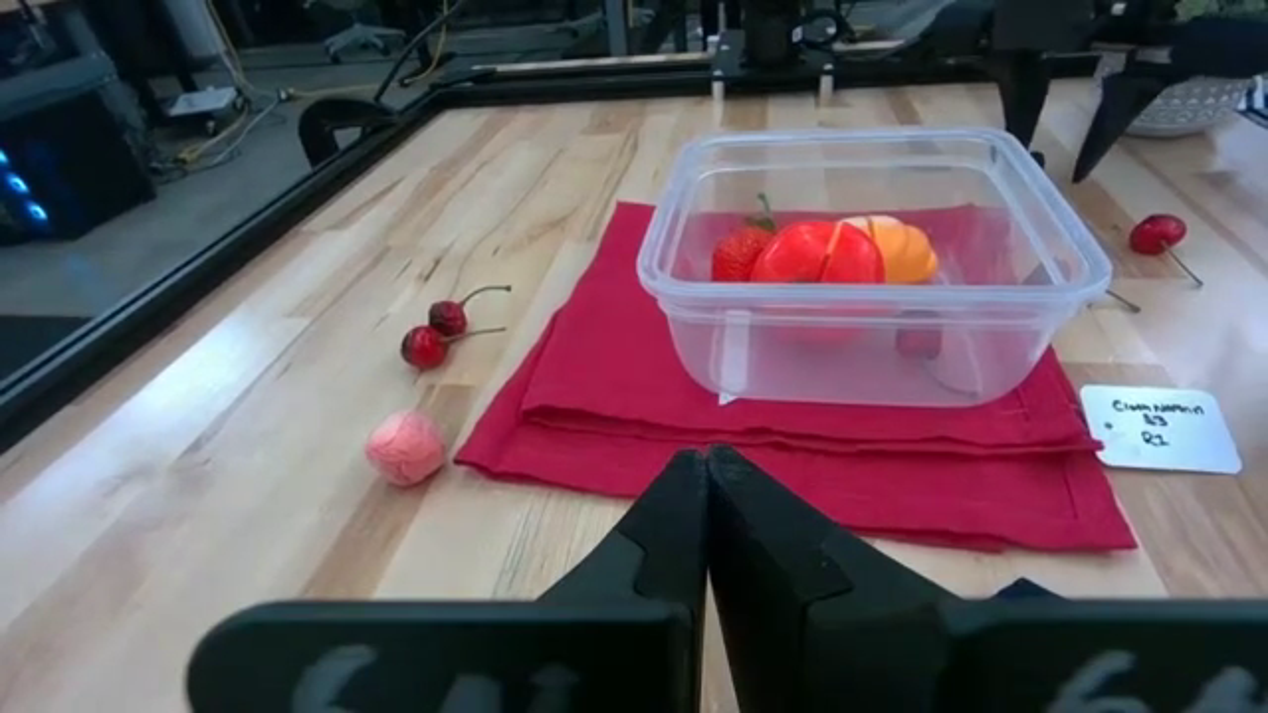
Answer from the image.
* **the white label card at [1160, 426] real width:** 0.06 metres
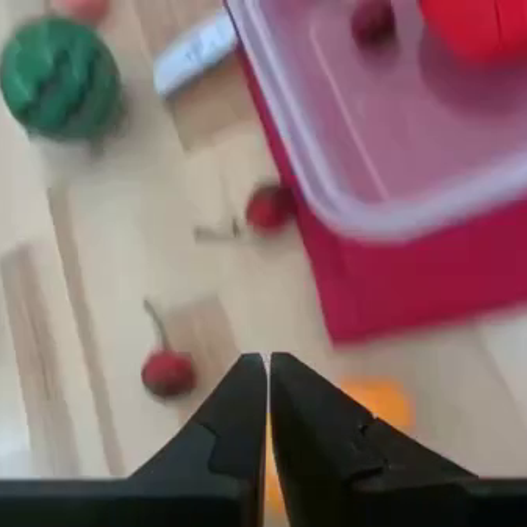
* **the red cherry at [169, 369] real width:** 0.02 metres
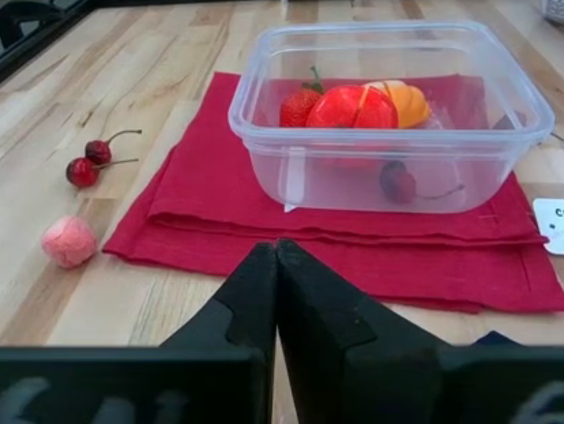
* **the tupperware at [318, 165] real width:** 0.17 metres
